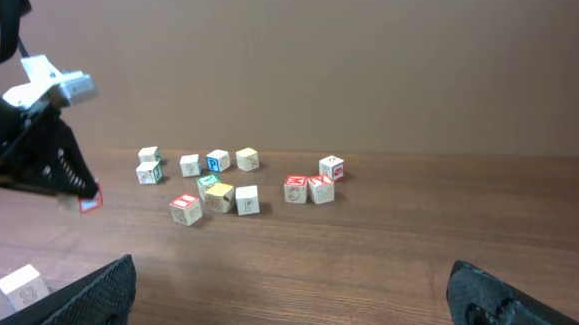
For alignment with the cream cube at 22,286, how much vertical motion in the tool frame does the gripper need?
1. 18.0 centimeters down
2. 18.0 centimeters up
1
Please say if the red-faced cube at 185,204 is on the left or right of the tool.
1. right
2. left
2
Robot self-check: advance 35 centimeters in gripper direction; still short of the cream cube at 22,286?
1. No
2. Yes
1
Relative to the TCP, is the cream cube at 22,286 off to the right?
1. No
2. Yes
1
Teleop check — nudging the hand 69 centimeters forward, would it still be short of the red-faced cube at 185,204?
1. Yes
2. No
2
